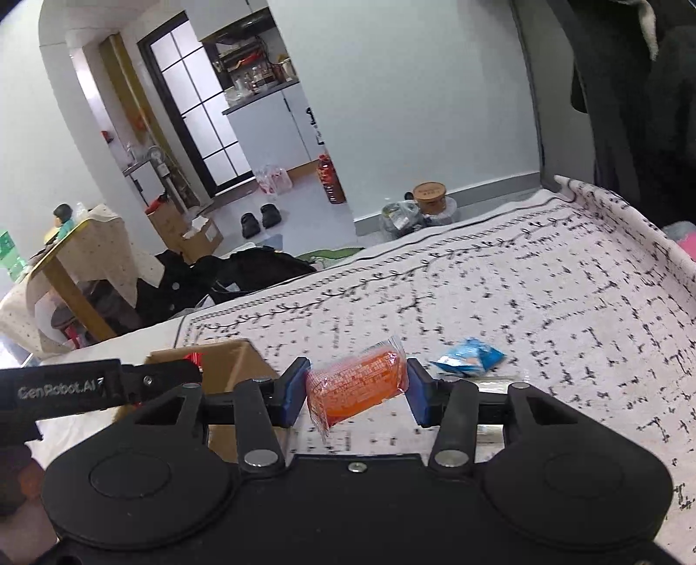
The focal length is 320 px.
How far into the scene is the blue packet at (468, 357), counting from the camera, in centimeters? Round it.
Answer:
26
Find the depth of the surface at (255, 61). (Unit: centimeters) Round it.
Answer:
222
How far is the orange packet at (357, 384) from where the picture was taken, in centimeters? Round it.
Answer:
12
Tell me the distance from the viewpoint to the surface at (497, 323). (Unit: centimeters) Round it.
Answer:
31
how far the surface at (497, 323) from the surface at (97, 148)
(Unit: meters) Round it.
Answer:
1.97
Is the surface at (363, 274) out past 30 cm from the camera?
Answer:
Yes.
